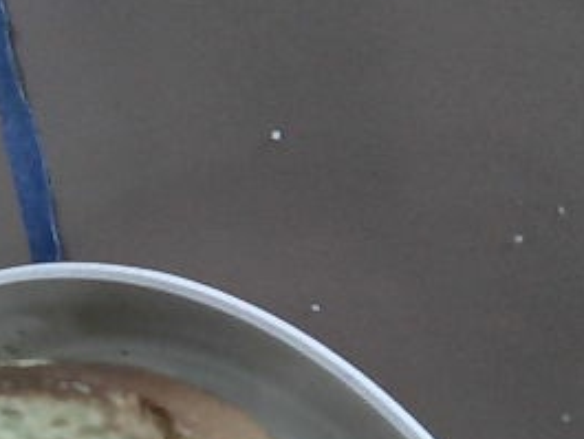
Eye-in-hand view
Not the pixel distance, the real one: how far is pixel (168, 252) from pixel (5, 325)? 0.041 m
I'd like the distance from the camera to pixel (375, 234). 0.208 m
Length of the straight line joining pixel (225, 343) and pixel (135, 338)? 0.021 m
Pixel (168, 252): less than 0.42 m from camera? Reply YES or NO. YES
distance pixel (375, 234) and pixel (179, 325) 0.047 m
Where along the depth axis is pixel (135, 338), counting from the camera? 0.224 m
